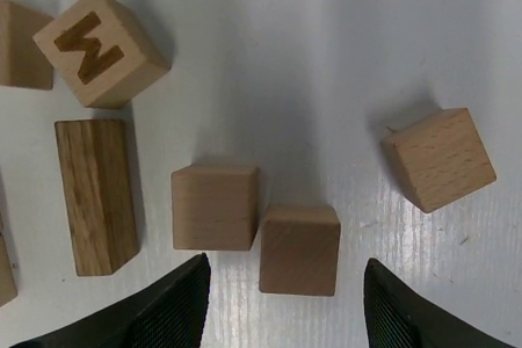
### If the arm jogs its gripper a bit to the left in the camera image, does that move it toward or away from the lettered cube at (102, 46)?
toward

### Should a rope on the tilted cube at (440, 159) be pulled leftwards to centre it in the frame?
yes

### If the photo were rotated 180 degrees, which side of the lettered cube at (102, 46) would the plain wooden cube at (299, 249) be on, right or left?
left

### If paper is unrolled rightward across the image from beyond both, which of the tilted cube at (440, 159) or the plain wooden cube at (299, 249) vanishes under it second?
the tilted cube

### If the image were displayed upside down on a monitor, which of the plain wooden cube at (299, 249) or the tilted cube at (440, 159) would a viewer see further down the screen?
the tilted cube

